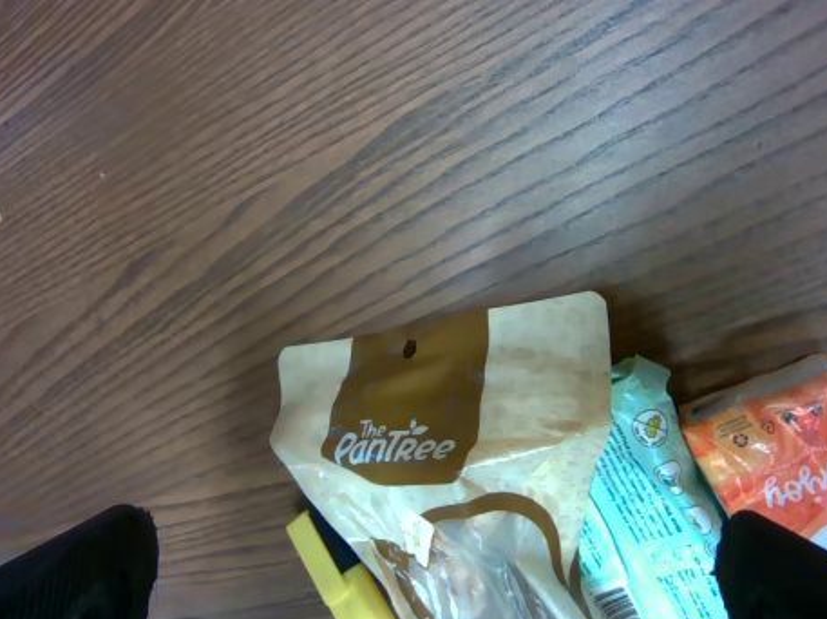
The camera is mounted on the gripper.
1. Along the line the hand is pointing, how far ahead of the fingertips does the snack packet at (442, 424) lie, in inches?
3.8 inches.
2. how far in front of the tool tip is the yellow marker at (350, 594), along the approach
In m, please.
0.114 meters.
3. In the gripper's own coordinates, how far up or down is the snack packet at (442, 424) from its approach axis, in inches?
1.8 inches down.
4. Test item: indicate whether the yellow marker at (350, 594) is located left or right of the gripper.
Left.
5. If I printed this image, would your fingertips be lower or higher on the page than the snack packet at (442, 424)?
Lower.
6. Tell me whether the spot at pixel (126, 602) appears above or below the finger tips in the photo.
Below.
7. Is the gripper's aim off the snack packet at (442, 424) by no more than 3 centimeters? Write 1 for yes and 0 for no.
0
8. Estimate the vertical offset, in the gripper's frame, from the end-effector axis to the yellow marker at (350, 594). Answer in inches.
5.8 inches down.
